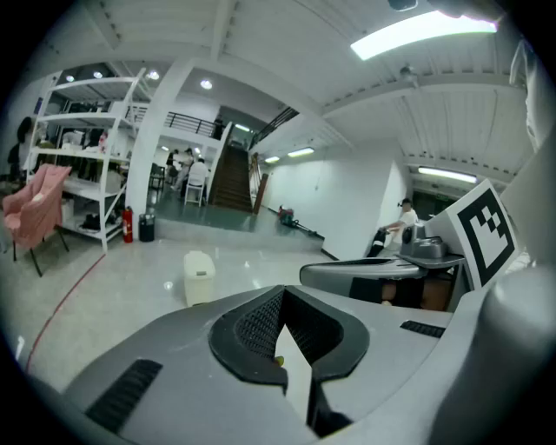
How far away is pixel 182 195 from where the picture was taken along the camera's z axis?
3046 mm

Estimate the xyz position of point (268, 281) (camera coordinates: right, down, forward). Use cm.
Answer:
(-15.0, 71.1, 151.3)

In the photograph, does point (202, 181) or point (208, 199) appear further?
point (208, 199)

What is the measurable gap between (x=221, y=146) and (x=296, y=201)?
292.4cm

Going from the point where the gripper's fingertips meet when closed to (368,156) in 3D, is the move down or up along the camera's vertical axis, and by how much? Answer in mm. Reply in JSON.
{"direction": "up", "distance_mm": 1500}

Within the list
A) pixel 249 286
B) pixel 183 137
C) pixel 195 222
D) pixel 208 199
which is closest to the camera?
pixel 249 286

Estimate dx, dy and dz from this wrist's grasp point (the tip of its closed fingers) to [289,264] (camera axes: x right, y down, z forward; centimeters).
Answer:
(13.1, 63.5, 197.8)

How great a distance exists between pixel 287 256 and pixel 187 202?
268.4cm

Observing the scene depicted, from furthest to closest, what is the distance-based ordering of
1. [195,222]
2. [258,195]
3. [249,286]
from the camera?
[258,195] > [195,222] > [249,286]

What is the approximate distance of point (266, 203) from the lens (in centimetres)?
612.6

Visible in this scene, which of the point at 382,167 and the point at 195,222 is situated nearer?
the point at 195,222

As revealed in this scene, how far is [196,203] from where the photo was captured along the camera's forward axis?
2.898 metres

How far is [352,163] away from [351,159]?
0.425ft

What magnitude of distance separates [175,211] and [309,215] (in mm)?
3211

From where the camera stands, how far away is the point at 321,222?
3.347 metres

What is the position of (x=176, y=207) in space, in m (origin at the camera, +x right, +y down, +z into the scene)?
(-2.025, -0.299, 2.151)

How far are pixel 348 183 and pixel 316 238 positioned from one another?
1.503m

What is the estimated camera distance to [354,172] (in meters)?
2.679

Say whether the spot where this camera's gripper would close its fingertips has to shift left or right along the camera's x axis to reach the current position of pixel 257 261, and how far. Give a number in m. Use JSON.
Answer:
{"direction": "left", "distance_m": 0.359}

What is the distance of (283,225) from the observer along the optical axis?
11.570ft

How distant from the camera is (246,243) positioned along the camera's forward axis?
7.174ft

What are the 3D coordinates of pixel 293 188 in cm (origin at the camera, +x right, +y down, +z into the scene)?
(43.3, -124.8, 464.0)

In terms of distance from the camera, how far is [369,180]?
7.690 ft

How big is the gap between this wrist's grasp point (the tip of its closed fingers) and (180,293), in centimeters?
129.8

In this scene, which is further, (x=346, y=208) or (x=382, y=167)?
(x=346, y=208)

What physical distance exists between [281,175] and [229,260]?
4.608 metres

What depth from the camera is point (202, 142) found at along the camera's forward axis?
5.634 meters
